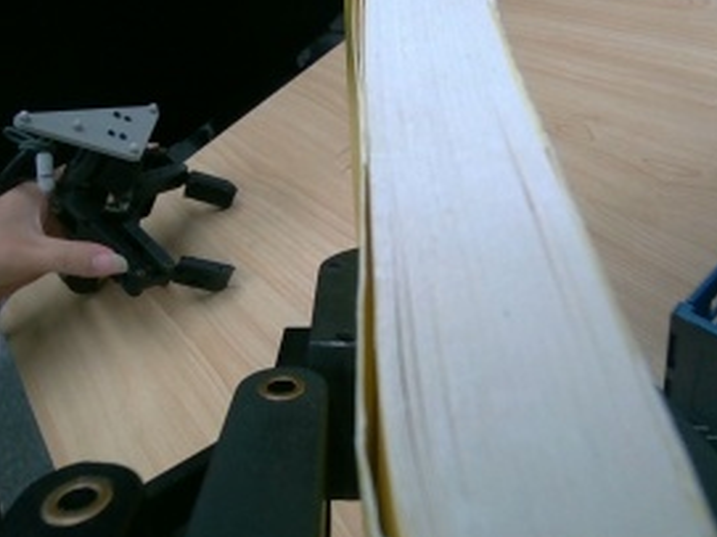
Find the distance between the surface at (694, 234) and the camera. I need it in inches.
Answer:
12.8 in
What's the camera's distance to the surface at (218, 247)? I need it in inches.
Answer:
18.2 in
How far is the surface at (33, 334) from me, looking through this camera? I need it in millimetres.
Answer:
476 mm
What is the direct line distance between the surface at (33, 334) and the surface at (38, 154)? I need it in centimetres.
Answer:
17.2 cm
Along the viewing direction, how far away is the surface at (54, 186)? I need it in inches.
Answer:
15.1 in
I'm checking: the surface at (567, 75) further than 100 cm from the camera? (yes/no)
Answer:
no
